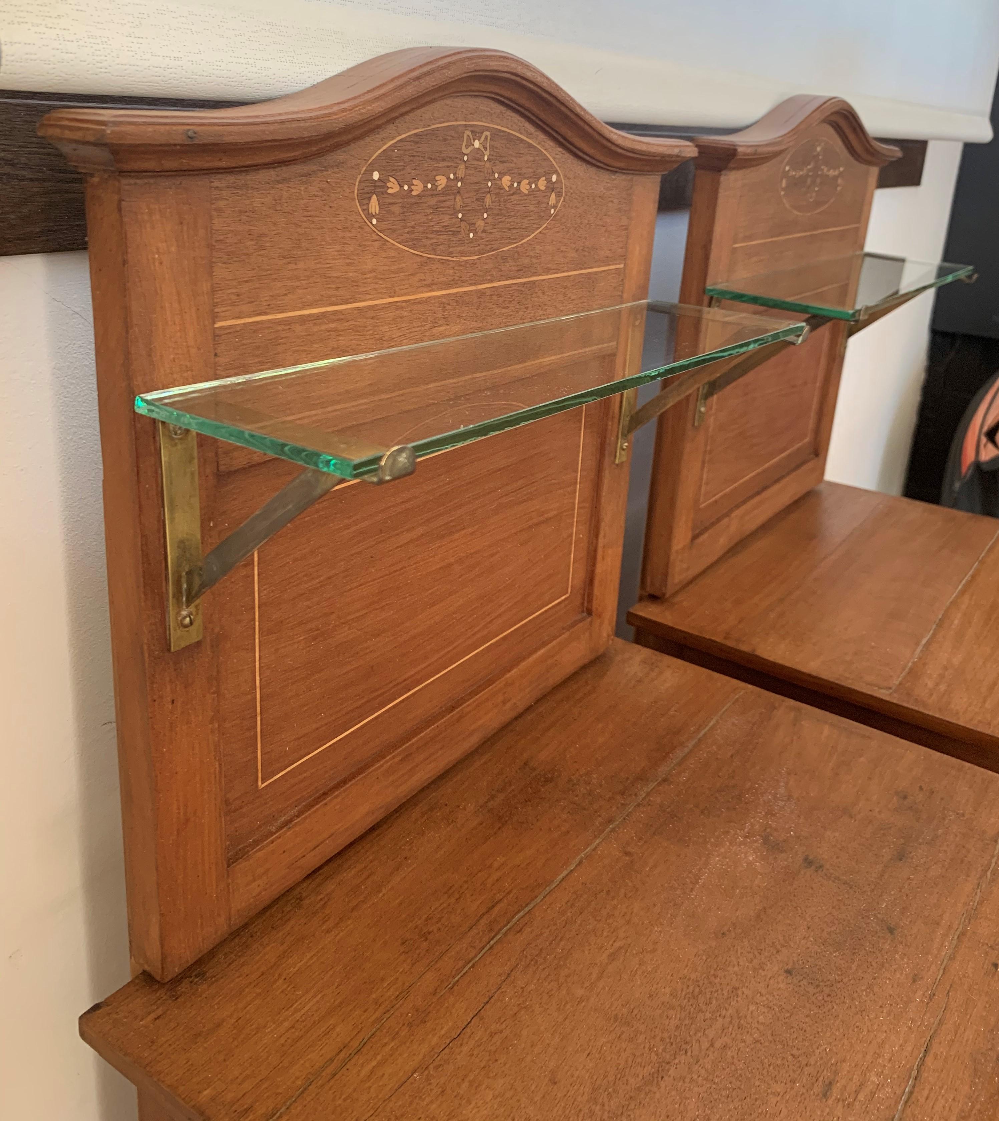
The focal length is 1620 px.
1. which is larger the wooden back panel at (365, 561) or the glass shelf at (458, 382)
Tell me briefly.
The wooden back panel wins.
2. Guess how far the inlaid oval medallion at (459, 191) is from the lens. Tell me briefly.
Estimated at 88.7 centimetres.
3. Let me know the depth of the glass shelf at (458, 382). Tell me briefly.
Roughly 83.9 centimetres.
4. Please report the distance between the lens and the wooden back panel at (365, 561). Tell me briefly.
Approximately 91.9 centimetres.
